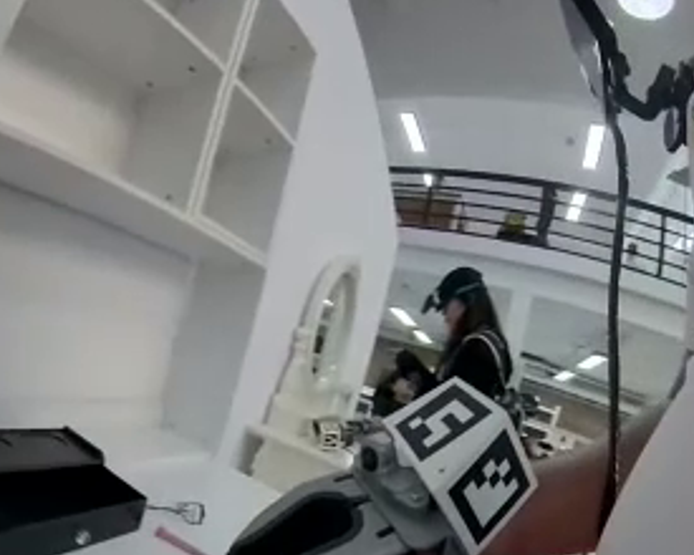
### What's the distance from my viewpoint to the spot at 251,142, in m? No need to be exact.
1.00m.

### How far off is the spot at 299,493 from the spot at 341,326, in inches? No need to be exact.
74in.

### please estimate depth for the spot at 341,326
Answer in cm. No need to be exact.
213cm.

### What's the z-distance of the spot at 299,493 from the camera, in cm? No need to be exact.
25cm.

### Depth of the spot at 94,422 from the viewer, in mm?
715mm.

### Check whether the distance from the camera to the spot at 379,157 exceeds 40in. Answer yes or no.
Yes.

